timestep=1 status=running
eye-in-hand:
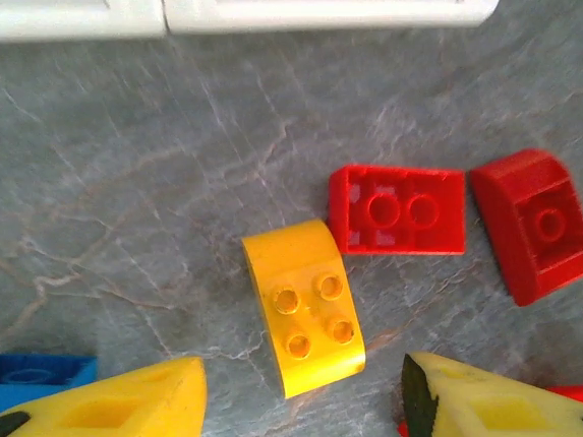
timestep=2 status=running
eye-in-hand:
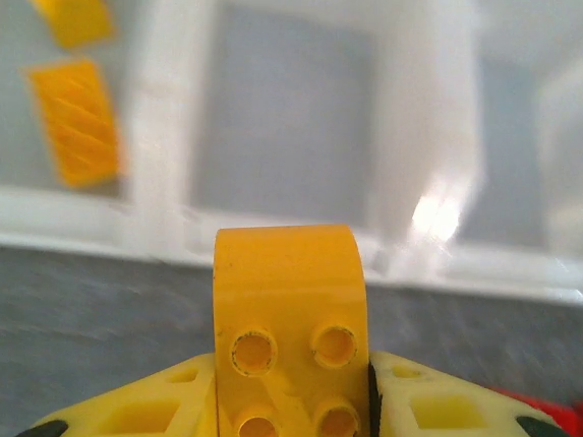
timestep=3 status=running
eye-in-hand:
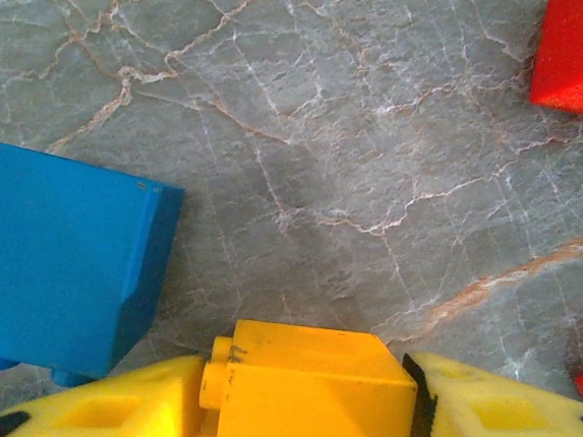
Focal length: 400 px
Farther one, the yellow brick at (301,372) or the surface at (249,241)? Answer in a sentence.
Of the yellow brick at (301,372) and the surface at (249,241), the more distant from the viewpoint is the surface at (249,241).
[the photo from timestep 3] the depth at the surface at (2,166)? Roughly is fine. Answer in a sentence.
Looking through the camera, the surface at (2,166) is about 3 in away.
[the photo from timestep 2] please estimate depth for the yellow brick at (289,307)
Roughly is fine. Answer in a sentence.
The distance from the camera to the yellow brick at (289,307) is 3 in.
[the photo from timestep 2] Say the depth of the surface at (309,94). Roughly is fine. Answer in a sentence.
The surface at (309,94) appears at a camera distance of 10 in.
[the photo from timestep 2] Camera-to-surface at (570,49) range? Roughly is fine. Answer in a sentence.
The depth of the surface at (570,49) is 10 in.
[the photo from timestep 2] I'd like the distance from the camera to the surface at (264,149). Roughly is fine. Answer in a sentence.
The surface at (264,149) appears at a camera distance of 9 in.
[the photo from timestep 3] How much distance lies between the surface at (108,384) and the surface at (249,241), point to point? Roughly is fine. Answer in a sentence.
The surface at (108,384) and the surface at (249,241) are 2 in apart.
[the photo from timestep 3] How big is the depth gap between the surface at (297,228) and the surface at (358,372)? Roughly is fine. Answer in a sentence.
The surface at (297,228) sits deeper in the scene than the surface at (358,372), by 1 in.
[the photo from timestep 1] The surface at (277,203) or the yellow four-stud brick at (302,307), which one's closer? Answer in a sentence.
Depth-wise, of the yellow four-stud brick at (302,307) and the surface at (277,203), the nearer is the yellow four-stud brick at (302,307).
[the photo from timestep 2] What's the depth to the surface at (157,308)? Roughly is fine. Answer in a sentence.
The z-distance from the camera to the surface at (157,308) is 8 in.
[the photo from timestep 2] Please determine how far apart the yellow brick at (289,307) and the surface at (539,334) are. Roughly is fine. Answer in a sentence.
The real-world distance between the yellow brick at (289,307) and the surface at (539,334) is approximately 9 in.
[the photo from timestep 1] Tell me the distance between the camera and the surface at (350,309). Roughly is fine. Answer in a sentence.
The surface at (350,309) is at a depth of 6 in.
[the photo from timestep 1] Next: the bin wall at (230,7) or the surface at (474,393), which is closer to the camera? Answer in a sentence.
Of the bin wall at (230,7) and the surface at (474,393), the shallower in depth is the surface at (474,393).
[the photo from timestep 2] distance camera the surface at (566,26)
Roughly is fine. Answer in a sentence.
The distance from the camera to the surface at (566,26) comes out to 10 in.
